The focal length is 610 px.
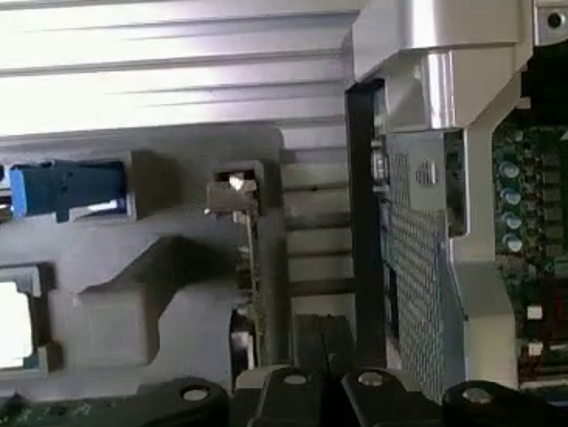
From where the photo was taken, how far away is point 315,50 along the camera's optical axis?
1.147ft

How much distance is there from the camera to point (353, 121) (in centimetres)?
33.9

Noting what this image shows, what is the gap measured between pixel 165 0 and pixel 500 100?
0.215m

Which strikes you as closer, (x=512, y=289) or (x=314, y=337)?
(x=314, y=337)

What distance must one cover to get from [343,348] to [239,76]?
0.798 ft

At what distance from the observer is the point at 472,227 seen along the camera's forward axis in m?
0.215

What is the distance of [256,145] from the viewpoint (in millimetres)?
355

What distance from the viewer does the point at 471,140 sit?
0.212 meters

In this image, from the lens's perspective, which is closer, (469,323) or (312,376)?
(312,376)

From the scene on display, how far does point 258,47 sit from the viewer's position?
34.9 centimetres

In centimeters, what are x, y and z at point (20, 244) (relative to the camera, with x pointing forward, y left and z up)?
(35.5, 15.4, -1.8)

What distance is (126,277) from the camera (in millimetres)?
247

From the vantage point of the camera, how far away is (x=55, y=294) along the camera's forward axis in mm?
358

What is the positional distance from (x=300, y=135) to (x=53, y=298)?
17.3cm

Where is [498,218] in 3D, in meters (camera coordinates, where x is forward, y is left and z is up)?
(0.353, -0.123, -0.002)

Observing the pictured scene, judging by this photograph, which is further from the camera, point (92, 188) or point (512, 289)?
point (512, 289)

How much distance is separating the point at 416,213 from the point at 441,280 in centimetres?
3.8
